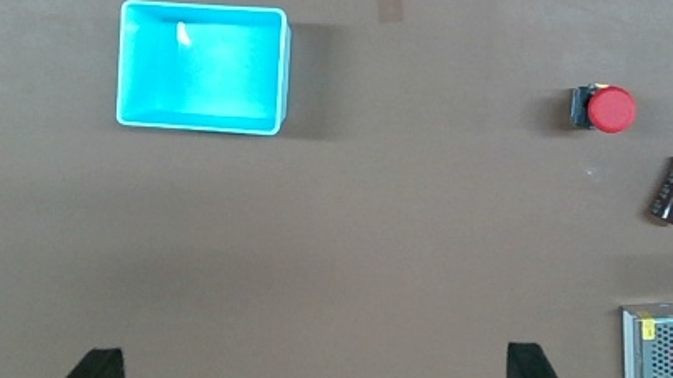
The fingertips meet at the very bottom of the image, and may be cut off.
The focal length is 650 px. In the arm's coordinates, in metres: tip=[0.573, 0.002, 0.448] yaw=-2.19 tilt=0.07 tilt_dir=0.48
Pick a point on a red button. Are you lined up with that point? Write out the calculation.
Red button: at (612, 105)
Spot straight below the gripper: (380, 155)
Error right in the picture ≈ 0.195 m
Error up in the picture ≈ 0.047 m
Picture right, in the arm's axes = (cos(yaw), sin(yaw)) = (cos(-2.19), sin(-2.19)) = (-0.580, -0.814)
Picture up, in the arm's axes = (-sin(yaw), cos(yaw)) = (0.814, -0.580)
Move = error right · picture right + error up · picture up = 0.195 · (-0.580, -0.814) + 0.047 · (0.814, -0.580) = (-0.075, -0.186) m
New position = tip + move = (0.573, 0.002) + (-0.075, -0.186) = (0.498, -0.184) m
Length of the move = √((-0.075)² + (-0.186)²) = 0.201 m
Lined up (within 0.02 m)? 0.201 ≥ 0.02, so no
